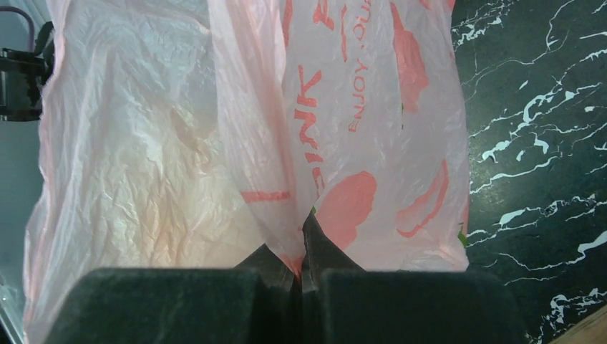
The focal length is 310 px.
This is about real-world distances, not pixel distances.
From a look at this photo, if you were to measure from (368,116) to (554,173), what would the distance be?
26.5cm

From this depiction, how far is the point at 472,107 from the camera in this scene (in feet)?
1.046

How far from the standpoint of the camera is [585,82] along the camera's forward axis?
28.5cm

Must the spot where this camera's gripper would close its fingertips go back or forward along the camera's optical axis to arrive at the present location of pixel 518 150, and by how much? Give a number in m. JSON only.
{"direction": "forward", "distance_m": 0.162}

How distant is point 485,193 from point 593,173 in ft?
0.304

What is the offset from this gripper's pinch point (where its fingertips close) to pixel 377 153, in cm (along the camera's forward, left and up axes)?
(0.3, -4.4, 2.8)

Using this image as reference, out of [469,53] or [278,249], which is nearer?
[278,249]

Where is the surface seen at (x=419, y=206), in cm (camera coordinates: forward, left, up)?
(15.7, -5.8, -1.6)

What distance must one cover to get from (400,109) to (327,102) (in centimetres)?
4.0

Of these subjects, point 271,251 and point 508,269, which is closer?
point 271,251

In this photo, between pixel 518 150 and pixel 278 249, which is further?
pixel 518 150

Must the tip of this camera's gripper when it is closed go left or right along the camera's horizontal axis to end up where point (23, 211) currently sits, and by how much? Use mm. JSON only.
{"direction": "left", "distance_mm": 533}

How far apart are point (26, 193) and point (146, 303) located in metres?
0.745

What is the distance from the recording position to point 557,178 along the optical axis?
0.304 m

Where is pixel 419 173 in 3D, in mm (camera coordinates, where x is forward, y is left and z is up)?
(159, -59, 1)

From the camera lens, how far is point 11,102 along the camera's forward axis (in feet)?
1.216

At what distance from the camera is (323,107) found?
0.146m

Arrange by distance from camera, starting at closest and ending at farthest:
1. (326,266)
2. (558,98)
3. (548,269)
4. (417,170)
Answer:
(326,266) → (417,170) → (558,98) → (548,269)

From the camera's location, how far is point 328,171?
14.0 cm

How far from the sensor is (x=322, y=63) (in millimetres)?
147

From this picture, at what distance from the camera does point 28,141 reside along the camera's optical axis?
55.4 centimetres

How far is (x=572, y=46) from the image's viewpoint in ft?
0.933

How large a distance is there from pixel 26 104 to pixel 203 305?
19.43 inches

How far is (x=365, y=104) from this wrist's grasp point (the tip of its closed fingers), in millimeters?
65

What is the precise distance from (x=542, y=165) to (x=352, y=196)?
0.272m

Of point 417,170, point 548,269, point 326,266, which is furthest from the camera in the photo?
point 548,269

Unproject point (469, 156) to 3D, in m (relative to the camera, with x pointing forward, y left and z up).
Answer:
(0.329, -0.177, 0.020)
